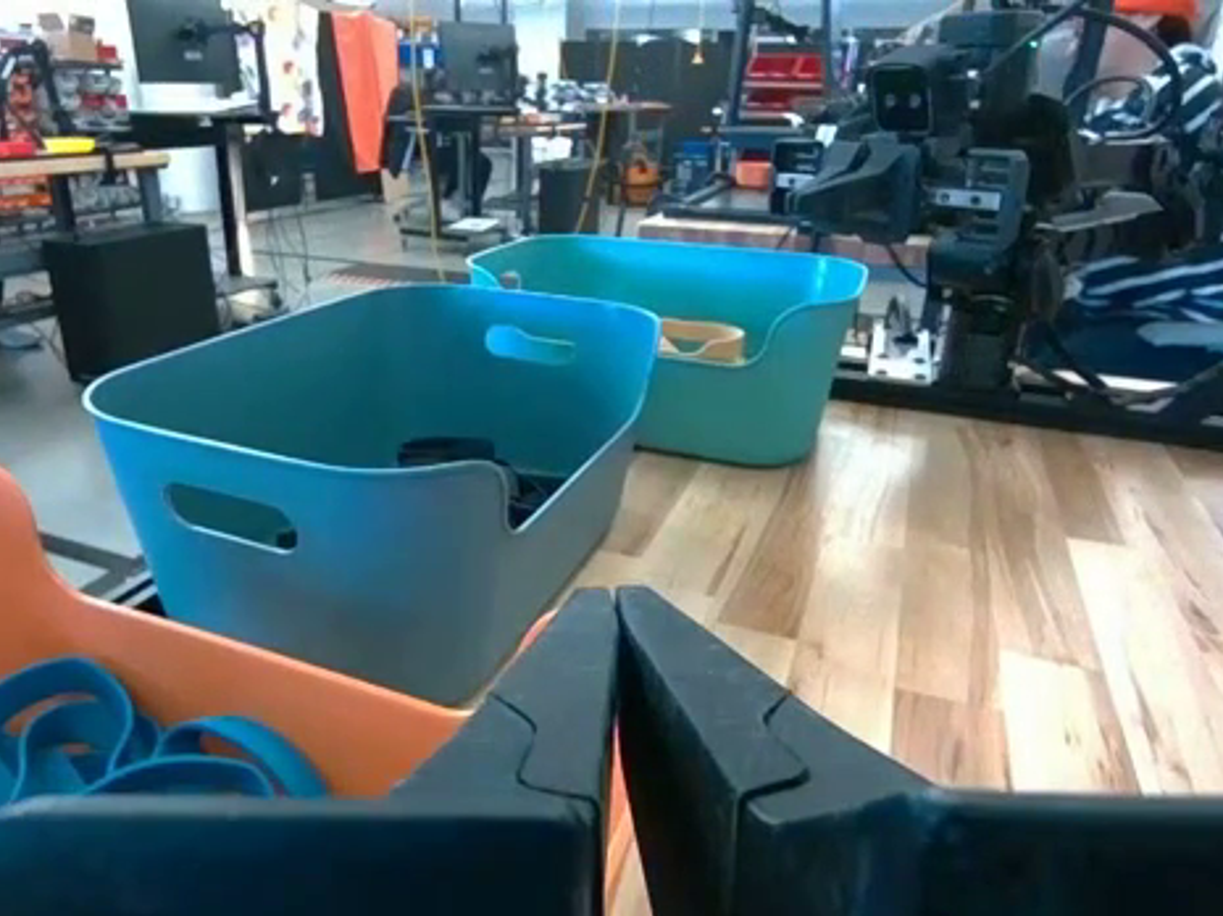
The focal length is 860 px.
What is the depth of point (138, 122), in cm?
396.2
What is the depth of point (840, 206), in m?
0.525
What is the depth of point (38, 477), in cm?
259.9
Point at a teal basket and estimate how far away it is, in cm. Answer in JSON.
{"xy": [340, 556], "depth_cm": 29.3}
